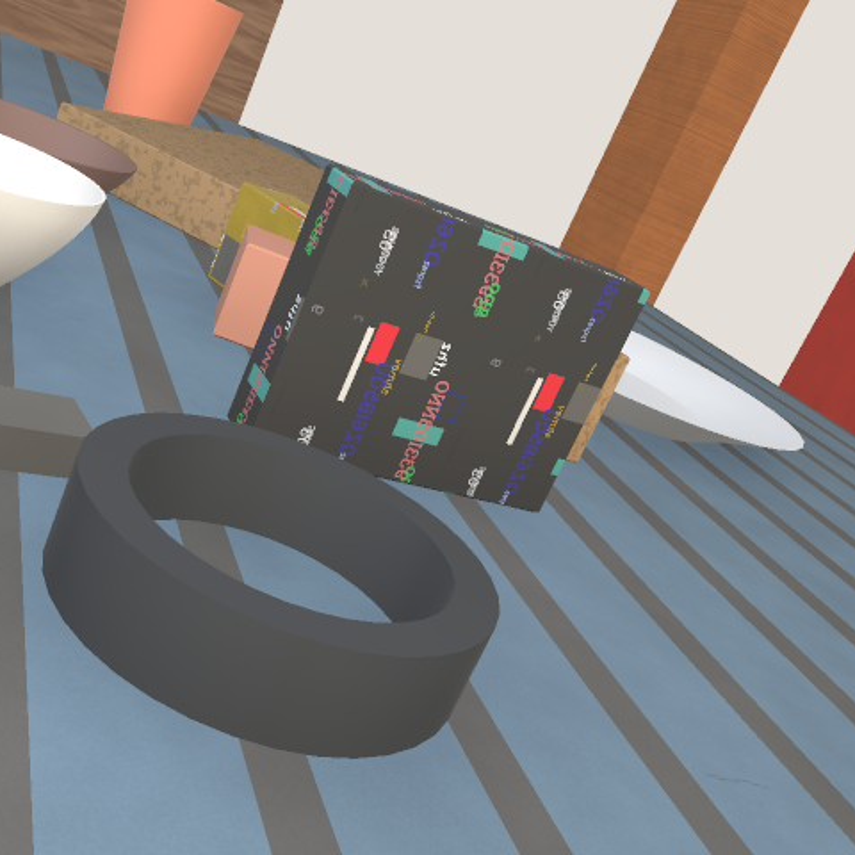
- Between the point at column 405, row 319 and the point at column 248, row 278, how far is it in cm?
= 11
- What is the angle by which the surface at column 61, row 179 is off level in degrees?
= 74
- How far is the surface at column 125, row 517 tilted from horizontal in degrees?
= 0
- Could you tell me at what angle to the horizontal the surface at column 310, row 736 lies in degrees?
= 90
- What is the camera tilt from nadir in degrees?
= 74
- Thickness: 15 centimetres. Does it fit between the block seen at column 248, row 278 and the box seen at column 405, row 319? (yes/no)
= no
